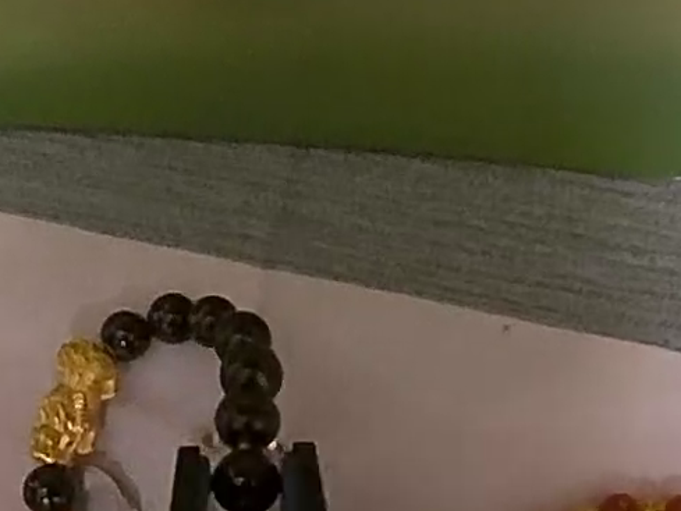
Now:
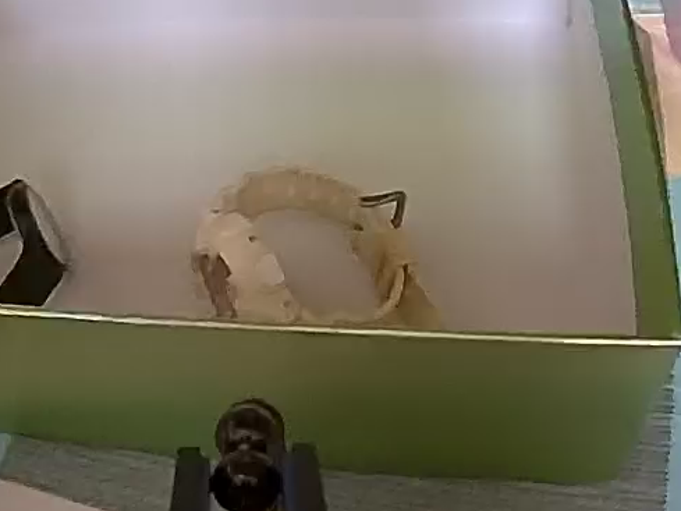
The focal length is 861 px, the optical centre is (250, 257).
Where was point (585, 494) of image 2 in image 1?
[643, 194]
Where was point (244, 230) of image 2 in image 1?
out of view
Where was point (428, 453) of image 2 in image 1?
[438, 118]
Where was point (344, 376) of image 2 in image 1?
out of view
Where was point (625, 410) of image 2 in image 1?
out of view
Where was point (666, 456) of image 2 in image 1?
out of view
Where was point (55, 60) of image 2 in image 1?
out of view
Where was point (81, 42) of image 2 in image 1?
out of view
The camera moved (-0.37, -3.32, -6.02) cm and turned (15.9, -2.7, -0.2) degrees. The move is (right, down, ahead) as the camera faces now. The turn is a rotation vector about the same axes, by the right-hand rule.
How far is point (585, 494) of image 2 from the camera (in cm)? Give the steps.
Match in image 1: (643, 194)
Lens distortion: too large to triangulate
Estimated depth ≈ 21.7 cm
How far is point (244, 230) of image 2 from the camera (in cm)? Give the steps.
Match in image 1: out of view, so can't triangulate
Estimated depth ≈ 24.0 cm
